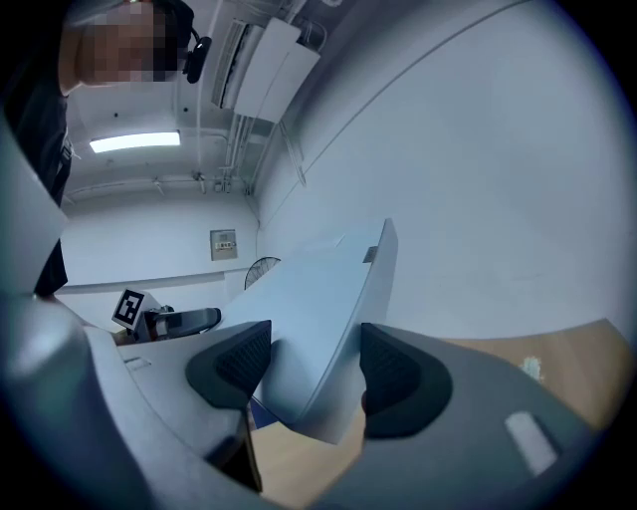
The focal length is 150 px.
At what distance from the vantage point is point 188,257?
207.4 cm

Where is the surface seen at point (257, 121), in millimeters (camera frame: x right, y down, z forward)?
(-783, -1735, 1576)

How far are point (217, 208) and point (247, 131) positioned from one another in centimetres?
150.6

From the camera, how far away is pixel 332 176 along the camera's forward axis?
3.471ft

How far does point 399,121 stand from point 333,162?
0.542 m

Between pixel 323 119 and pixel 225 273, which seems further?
pixel 225 273

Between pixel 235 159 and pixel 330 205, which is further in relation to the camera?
pixel 235 159

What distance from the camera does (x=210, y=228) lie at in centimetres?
235.8

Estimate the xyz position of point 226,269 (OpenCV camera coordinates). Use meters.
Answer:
(-1.556, 0.334, 2.394)

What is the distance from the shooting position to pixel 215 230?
2.402 m

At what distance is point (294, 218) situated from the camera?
5.316 ft

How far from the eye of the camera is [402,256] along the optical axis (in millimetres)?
685

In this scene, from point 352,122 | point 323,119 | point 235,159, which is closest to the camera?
point 352,122

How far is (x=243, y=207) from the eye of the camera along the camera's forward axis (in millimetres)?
2760

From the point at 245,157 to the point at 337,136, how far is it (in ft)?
6.173

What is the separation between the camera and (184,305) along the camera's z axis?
192.8cm

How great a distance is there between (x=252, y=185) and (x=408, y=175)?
281.0 cm
